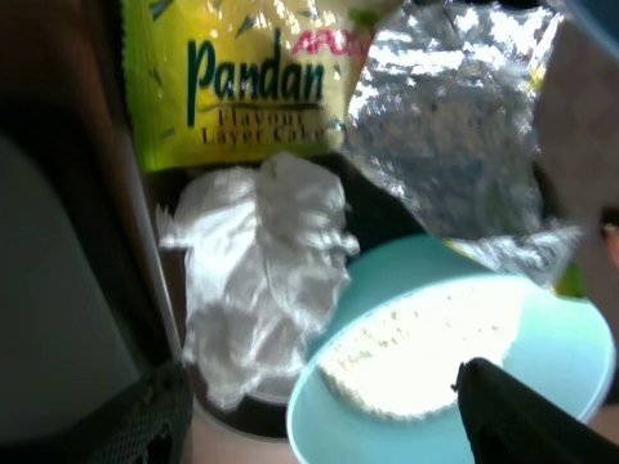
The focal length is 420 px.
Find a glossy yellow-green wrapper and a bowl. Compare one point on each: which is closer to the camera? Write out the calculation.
Glossy yellow-green wrapper: pixel (243, 66), depth ~ 12.3 cm
Bowl: pixel (560, 360), depth ~ 16.9 cm
Depths: 12.3 < 16.9
Answer: glossy yellow-green wrapper
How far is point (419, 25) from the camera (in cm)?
12.4
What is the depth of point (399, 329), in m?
0.175
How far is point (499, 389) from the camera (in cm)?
7.7
